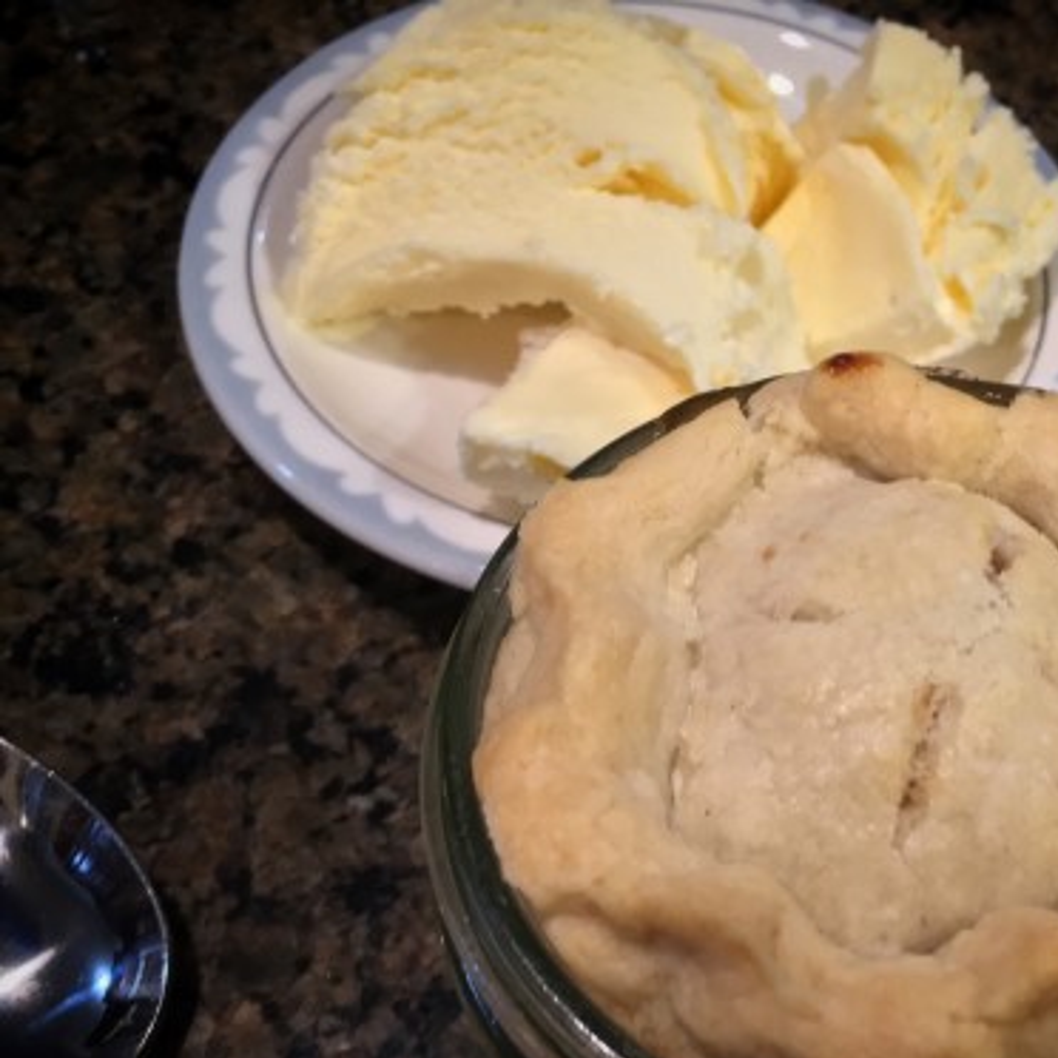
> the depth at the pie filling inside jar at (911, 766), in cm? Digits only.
19.6
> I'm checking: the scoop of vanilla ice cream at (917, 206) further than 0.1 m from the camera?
Yes.
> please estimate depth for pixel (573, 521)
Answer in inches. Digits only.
8.1
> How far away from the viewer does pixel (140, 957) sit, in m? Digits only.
0.243
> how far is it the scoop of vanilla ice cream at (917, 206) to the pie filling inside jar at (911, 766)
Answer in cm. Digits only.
12.8
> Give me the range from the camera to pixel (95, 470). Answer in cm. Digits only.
29.2
